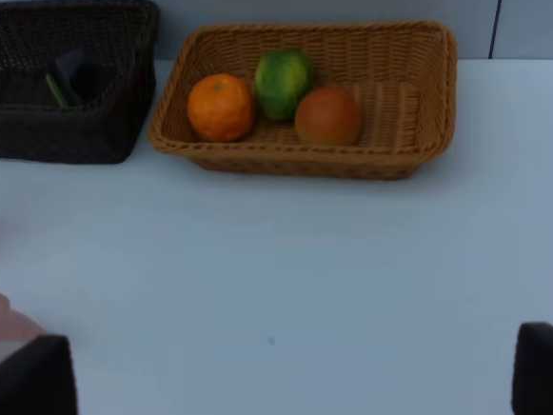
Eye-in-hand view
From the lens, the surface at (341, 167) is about 55 cm away.
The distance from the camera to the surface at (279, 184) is 59 cm.
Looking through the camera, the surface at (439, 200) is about 55 cm away.
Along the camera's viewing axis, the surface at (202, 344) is 49 cm out.
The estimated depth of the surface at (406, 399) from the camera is 44 cm.
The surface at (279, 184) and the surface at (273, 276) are 11 cm apart.
